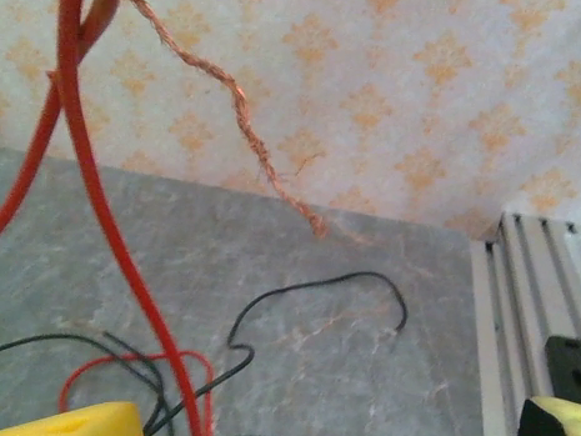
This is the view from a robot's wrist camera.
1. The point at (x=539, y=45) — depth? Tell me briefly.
Roughly 47.5 cm from the viewpoint.
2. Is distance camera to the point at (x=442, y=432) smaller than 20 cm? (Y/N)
N
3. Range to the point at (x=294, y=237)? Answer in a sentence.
It's 48.5 cm away.
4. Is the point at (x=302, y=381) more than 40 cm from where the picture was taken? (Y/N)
N
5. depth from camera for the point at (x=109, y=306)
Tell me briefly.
Roughly 38.3 cm.
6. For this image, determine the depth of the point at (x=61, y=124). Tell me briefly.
Maybe 66.7 cm.
